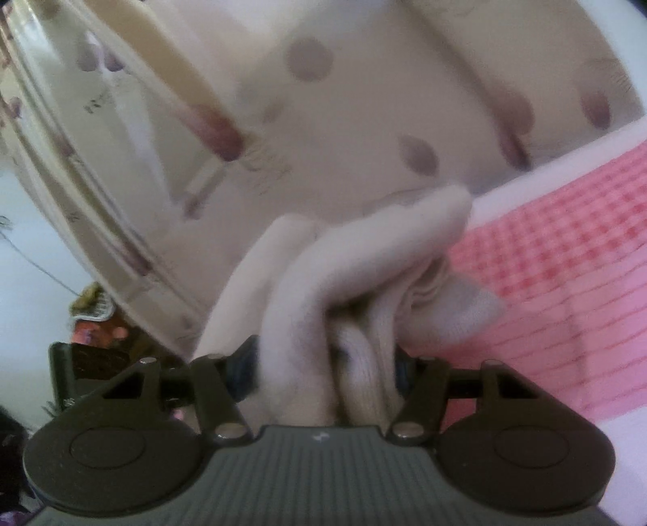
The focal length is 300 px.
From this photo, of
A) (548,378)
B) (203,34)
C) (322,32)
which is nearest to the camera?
(548,378)

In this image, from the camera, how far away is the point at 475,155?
37.9 centimetres

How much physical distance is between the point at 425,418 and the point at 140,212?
0.818 metres

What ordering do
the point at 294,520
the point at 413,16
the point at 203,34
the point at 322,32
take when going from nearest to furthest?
the point at 294,520 < the point at 413,16 < the point at 322,32 < the point at 203,34

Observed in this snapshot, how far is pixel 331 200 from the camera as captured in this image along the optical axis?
0.531 meters

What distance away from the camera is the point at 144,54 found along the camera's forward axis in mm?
376

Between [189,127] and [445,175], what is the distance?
429 millimetres

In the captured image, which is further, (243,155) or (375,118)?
(243,155)

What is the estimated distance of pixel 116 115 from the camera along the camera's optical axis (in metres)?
0.574

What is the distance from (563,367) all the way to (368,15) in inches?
17.73

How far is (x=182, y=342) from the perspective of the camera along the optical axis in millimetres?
1104

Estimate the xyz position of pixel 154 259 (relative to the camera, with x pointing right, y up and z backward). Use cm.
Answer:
(-46.6, 2.1, -76.7)

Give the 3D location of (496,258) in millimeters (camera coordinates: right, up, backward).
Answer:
(190, 9, -281)

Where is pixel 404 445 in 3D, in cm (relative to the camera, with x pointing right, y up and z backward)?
(1.8, -3.6, -5.2)

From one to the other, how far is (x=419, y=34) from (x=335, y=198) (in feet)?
1.042

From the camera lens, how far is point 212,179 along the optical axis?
60.9 centimetres

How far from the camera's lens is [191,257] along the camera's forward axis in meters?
0.759

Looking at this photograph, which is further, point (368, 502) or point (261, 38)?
point (261, 38)

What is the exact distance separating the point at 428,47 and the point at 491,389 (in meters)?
0.414

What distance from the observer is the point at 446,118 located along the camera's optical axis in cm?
36.4

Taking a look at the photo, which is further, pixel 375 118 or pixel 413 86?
pixel 375 118

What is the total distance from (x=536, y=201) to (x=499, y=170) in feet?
0.347

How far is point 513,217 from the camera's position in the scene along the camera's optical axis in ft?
0.998
